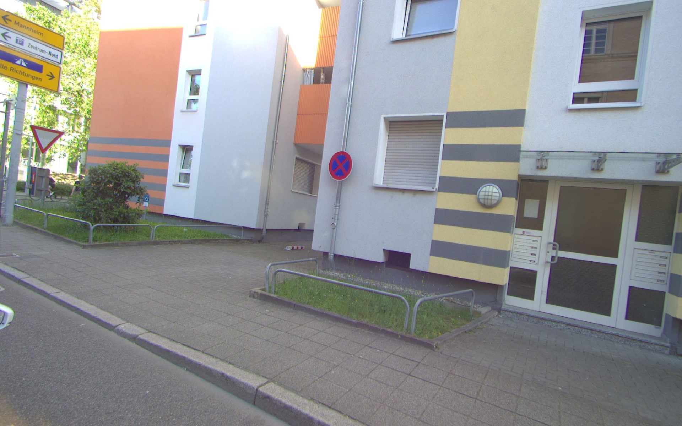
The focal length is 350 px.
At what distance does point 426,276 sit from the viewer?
21.3ft

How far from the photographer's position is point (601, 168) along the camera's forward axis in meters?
5.08

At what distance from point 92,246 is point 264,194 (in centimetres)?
524

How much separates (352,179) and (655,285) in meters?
5.09

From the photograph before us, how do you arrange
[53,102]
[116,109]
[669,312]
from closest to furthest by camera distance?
[669,312] → [116,109] → [53,102]

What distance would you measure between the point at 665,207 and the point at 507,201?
6.87ft

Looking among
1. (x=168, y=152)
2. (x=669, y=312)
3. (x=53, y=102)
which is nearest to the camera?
(x=669, y=312)

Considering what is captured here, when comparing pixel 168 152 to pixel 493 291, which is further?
pixel 168 152

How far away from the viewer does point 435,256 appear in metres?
6.26

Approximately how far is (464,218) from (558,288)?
6.03 feet

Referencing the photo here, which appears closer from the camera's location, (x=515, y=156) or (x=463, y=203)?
(x=515, y=156)

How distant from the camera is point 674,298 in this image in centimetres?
484

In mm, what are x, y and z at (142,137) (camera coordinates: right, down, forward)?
(-8204, -3363, 14397)

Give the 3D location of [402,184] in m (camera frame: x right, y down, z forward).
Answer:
(1.19, -0.73, 6.92)

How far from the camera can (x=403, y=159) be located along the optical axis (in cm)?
697

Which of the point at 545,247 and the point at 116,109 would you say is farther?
the point at 116,109

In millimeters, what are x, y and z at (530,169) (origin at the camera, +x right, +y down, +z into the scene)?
(3021, -815, 5623)

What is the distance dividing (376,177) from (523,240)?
282 cm

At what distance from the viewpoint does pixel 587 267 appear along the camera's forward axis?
18.1ft

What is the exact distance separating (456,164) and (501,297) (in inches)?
90.5

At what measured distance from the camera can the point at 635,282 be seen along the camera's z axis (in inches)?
205

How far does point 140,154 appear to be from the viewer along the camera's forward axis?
14455 mm

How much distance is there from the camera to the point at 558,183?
18.9 feet
